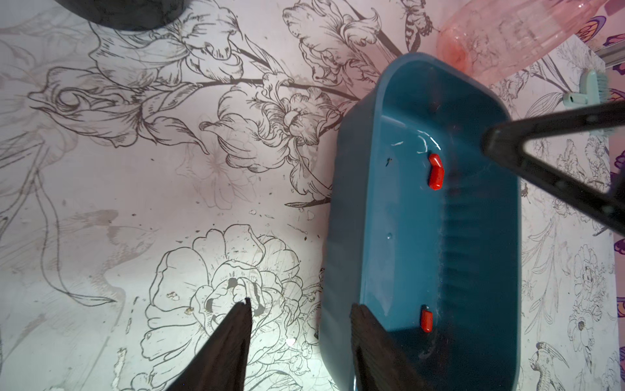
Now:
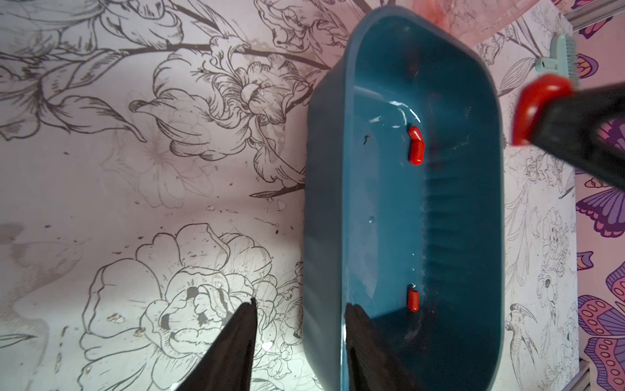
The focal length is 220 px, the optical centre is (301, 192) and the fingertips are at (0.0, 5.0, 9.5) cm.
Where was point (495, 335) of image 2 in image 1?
[511, 362]
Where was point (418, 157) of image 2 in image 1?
[437, 182]
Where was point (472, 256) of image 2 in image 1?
[488, 281]
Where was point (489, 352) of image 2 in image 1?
[505, 381]
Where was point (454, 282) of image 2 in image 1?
[469, 306]
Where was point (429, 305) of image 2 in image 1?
[443, 328]
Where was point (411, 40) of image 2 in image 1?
[433, 79]
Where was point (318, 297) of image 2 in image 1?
[338, 298]
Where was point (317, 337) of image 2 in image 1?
[335, 337]
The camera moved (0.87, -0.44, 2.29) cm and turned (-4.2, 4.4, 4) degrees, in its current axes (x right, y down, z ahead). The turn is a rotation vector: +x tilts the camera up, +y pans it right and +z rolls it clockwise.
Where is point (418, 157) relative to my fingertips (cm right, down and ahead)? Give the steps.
In image 1: (437, 182)
Lens distortion: small
With the camera's turn undone = (437, 182) rotated by (4.2, -4.4, -4) degrees = (414, 158)
Disparity in x = 414 - 418 = -4 px, too small to triangulate
Estimated depth ≈ 21.4 cm
Right of the camera ≈ 11.4 cm
Down from the camera ≈ -3.2 cm
Offset = (right, down, depth) - fingertips = (11.4, -3.2, 21.4) - (0.0, 5.0, 9.5) = (11.4, -8.2, 11.9) cm
If I closed now, would that point be between the fingertips? no
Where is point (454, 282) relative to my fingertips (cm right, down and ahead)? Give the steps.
In image 1: (469, 306)
Lens distortion: small, but non-square pixels can throw off triangulation
Estimated depth ≈ 19.9 cm
Right of the camera ≈ 13.9 cm
Down from the camera ≈ 7.7 cm
Offset = (right, down, depth) - fingertips = (13.9, 7.7, 19.9) - (0.0, 5.0, 9.5) = (13.9, 2.7, 10.4) cm
If I closed now, would that point be between the fingertips? no
